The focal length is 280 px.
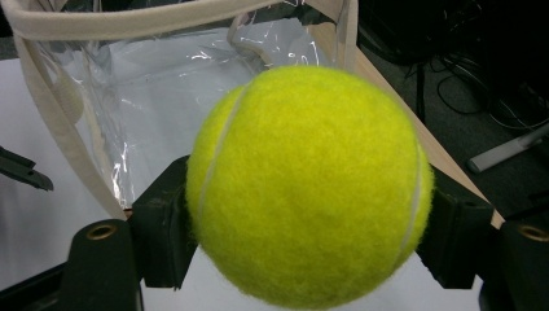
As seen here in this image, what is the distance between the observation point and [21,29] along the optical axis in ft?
0.335

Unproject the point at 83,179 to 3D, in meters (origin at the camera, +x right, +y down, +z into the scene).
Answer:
(-0.117, 0.015, 0.171)

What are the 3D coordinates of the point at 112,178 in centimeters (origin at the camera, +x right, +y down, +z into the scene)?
(-16.8, 2.4, 29.1)

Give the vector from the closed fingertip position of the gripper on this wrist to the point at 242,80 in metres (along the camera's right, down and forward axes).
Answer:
(-0.053, -0.111, 0.286)

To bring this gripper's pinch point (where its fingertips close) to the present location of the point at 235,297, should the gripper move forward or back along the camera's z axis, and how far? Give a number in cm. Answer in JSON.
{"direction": "forward", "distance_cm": 14.8}

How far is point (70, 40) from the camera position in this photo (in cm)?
10.9

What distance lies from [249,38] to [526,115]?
170.7 cm

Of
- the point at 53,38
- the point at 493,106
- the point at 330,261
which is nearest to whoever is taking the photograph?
the point at 330,261

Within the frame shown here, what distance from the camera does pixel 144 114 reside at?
13.44 inches

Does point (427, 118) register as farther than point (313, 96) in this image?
Yes

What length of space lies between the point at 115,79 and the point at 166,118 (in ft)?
0.285

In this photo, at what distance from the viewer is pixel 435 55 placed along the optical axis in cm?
157.7

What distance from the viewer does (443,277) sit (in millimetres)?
73

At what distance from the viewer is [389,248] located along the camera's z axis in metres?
0.062

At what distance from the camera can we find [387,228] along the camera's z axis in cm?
6.1

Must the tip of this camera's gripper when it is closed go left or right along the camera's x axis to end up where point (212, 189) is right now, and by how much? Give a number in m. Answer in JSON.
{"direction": "left", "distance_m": 0.023}

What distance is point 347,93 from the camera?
0.067 meters

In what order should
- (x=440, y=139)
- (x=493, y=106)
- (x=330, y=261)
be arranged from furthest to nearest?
(x=493, y=106), (x=440, y=139), (x=330, y=261)

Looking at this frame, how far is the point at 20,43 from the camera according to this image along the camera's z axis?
0.361ft

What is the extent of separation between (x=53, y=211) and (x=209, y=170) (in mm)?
286

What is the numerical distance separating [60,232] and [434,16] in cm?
157.2

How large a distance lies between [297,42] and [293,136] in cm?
43.6

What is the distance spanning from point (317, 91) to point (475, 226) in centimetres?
5.1

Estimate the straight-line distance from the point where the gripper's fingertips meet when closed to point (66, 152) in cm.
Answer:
12.8

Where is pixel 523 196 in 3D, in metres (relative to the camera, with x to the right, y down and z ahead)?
(1.088, 0.179, 1.218)

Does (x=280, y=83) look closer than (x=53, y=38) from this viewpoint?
Yes

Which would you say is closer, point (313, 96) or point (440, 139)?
point (313, 96)
